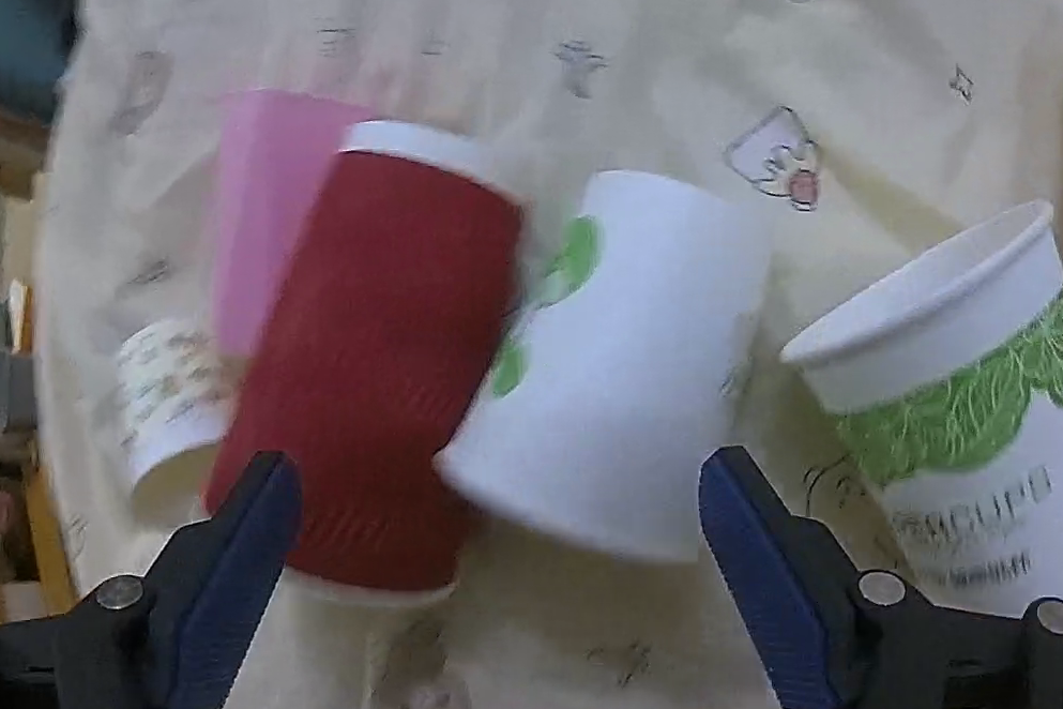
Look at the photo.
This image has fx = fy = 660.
- Is a leftward move in the image the correct choice for getting from the white cup located at (601, 408) to the pink cup located at (279, 142)?
= yes
- If a finger tracing straight across the picture must touch the pink cup located at (279, 142) before the white cup located at (601, 408), does it start from the left or right?
= left
